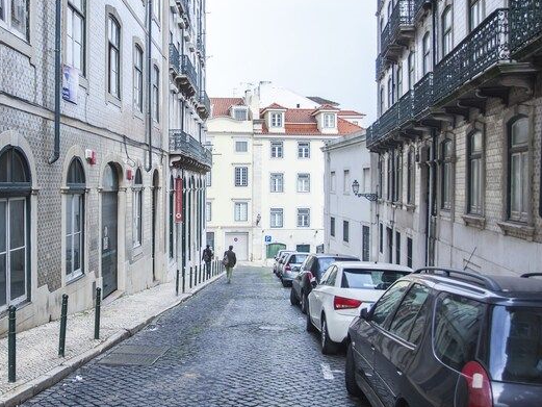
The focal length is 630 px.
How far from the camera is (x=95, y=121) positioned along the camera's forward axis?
46.6 feet

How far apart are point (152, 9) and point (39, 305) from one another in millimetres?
13437

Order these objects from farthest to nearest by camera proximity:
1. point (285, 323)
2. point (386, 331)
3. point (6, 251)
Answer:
1. point (285, 323)
2. point (6, 251)
3. point (386, 331)

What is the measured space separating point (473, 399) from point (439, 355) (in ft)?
2.22

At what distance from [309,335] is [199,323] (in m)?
2.42

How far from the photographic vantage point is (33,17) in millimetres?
10375

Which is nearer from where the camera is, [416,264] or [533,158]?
[533,158]

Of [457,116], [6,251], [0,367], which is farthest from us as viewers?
[457,116]

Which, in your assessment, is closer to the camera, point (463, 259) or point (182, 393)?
point (182, 393)

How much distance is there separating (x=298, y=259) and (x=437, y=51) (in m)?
12.8

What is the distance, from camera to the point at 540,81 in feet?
37.2

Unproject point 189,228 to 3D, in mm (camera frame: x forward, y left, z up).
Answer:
(32105, 4165, -1275)

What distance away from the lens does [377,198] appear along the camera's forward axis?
1161 inches

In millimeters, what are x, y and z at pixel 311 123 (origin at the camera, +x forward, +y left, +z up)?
(57157, -3457, 7112)

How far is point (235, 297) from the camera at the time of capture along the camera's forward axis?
19922 mm

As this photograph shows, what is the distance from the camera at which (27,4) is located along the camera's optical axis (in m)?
10.2

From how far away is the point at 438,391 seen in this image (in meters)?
4.28

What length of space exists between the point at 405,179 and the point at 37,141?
15.9 metres

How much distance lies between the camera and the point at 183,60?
26882 millimetres

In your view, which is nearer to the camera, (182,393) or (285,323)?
(182,393)

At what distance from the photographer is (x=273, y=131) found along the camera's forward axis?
55713 mm

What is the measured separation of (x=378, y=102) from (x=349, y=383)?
2637 centimetres

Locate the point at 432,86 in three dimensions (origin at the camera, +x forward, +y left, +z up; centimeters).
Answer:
(1718, -412, 304)
